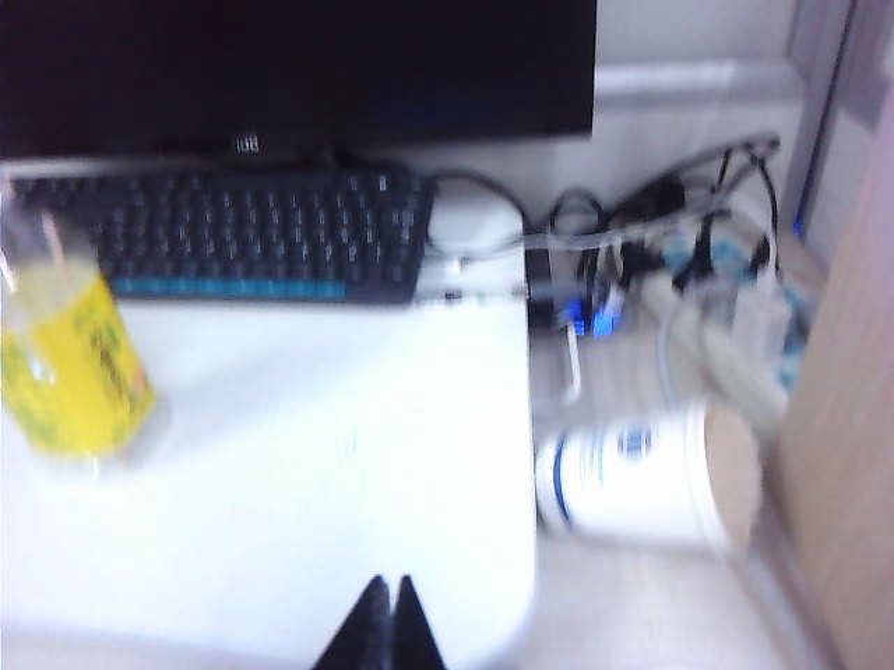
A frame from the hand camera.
Is the bottle @ (78, 394) sitting left or right of the white cup @ (672, 478) in the photo? Answer: Left.
Assess: is the white cup @ (672, 478) narrow enough for a finger spread of 3 centimeters? Answer: No.
